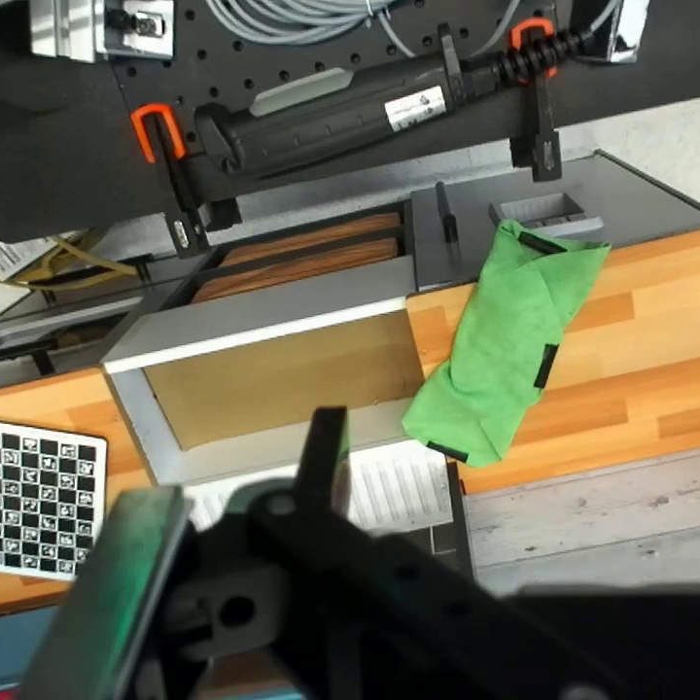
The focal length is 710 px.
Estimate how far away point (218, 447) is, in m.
0.889
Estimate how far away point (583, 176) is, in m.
1.018
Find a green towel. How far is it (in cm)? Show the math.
Location: (504, 340)
Opposite edges: (448, 455), (555, 238)
Size in pixels = sqrt((555 - 448)**2 + (455 - 238)**2) = 242 px
True size ~ 25.8 cm
Distance from the camera = focal length * true size / size in pixels = 710 * 25.8 / 242 = 75.7 cm
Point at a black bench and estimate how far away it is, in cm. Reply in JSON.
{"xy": [47, 185], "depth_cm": 60.8}
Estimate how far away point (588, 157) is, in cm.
113.4
